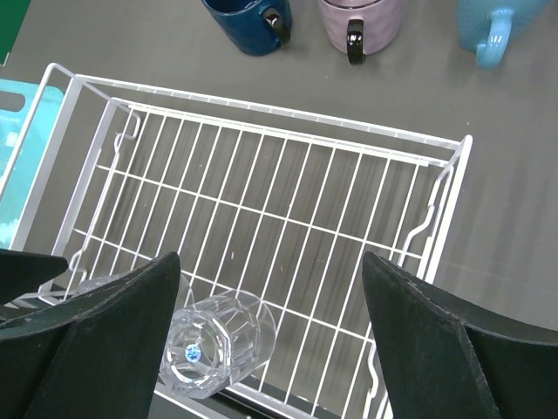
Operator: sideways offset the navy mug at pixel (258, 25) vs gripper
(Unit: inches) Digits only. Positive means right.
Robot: -0.7
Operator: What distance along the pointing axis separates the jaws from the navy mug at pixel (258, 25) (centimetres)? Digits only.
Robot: 31.7
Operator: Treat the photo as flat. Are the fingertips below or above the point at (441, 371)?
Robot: above
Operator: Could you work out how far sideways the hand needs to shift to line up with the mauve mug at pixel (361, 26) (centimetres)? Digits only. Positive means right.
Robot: 8.2
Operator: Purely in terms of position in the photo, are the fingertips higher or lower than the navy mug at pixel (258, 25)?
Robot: lower
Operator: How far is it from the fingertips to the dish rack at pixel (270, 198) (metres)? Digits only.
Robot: 0.252
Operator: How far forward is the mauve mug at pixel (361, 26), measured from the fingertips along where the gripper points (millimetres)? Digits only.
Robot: 258
